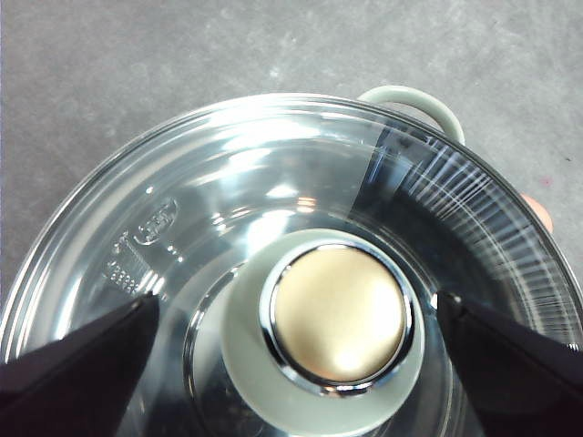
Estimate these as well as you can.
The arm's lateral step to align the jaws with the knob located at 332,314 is 1.1cm right.
